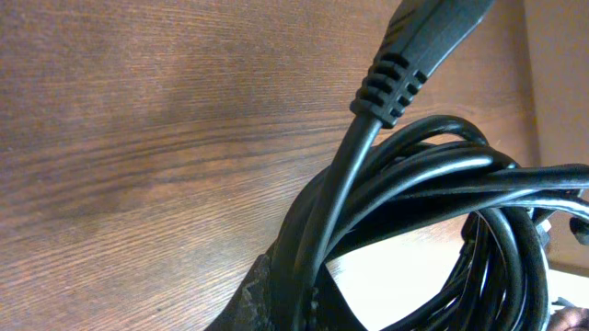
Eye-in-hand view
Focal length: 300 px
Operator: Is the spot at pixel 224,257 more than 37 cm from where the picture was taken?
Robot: no
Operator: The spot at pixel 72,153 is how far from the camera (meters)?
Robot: approximately 0.154 m
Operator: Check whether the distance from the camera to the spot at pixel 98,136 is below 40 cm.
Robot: yes
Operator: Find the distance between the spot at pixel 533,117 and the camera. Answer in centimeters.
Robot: approximately 68.4 cm
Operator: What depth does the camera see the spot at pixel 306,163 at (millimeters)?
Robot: approximately 251 mm
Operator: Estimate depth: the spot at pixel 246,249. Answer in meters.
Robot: approximately 0.213 m
